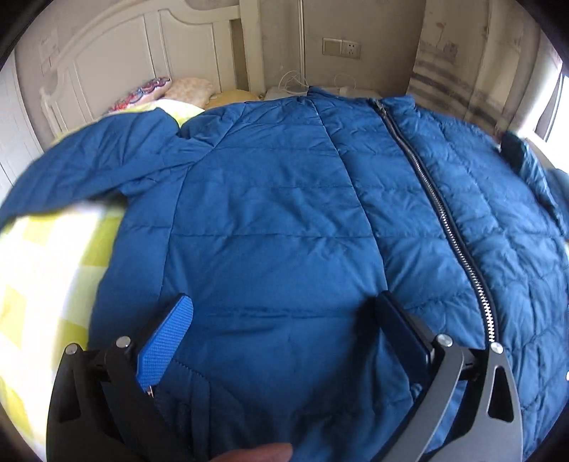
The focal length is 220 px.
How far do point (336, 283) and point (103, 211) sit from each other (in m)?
0.246

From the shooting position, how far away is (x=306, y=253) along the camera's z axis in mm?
145

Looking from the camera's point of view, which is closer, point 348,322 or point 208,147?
point 348,322

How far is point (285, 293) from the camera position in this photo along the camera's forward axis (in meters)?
0.129

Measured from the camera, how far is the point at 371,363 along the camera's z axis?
10.2cm

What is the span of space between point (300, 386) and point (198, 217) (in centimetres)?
13.9

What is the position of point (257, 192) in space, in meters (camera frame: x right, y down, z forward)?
(-0.023, -0.036, 0.182)

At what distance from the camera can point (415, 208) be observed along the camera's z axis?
170mm

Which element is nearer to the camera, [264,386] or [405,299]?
[264,386]

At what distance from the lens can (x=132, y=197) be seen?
6.91 inches

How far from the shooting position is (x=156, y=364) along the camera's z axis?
0.068 meters

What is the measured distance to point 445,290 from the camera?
0.408 ft

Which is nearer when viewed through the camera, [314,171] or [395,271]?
[395,271]

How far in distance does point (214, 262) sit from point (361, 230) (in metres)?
0.108

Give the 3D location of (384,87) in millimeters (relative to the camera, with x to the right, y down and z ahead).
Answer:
(484, -716, 809)

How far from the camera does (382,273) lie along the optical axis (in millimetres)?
136

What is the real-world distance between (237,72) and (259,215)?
0.917 m

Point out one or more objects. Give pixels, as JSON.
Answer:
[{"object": "headboard", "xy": [117, 64]}, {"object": "yellow-checked bedspread", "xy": [46, 270]}]
